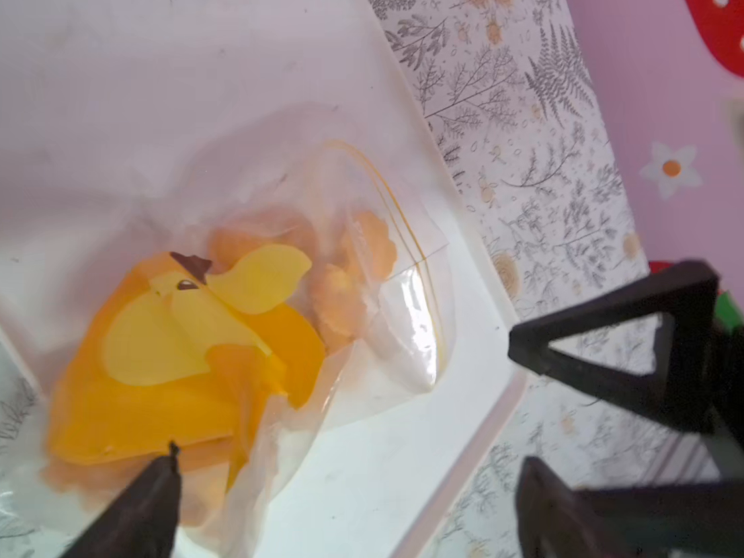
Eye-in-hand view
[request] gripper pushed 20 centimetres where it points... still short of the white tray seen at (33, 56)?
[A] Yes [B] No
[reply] [B] No
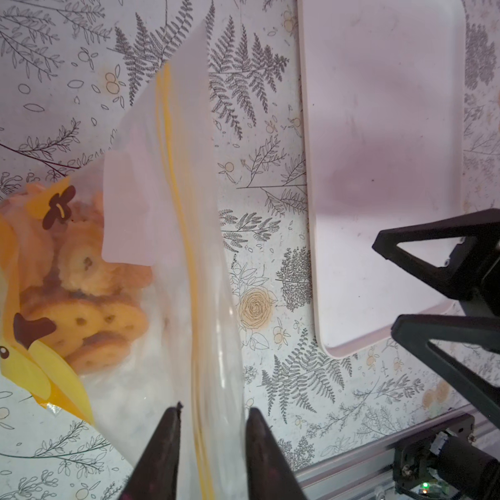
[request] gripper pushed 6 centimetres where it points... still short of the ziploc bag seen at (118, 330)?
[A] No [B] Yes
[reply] [B] Yes
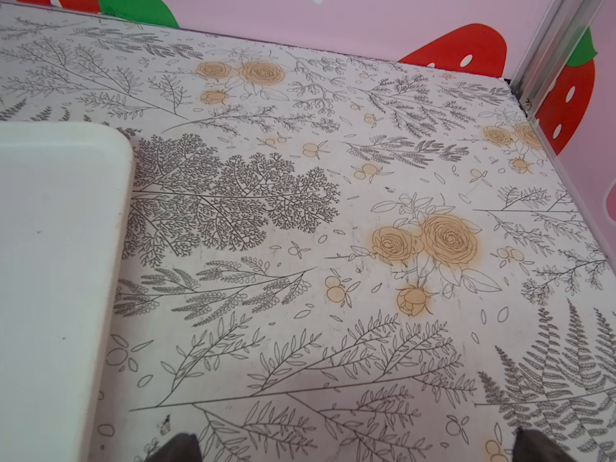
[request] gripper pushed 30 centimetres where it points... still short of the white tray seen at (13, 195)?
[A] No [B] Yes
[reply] [A] No
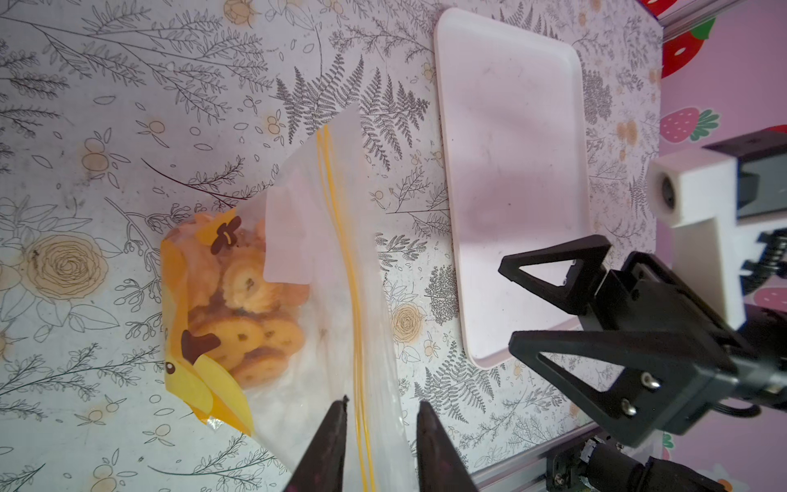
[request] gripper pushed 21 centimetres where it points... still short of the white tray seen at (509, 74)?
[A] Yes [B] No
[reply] [A] Yes
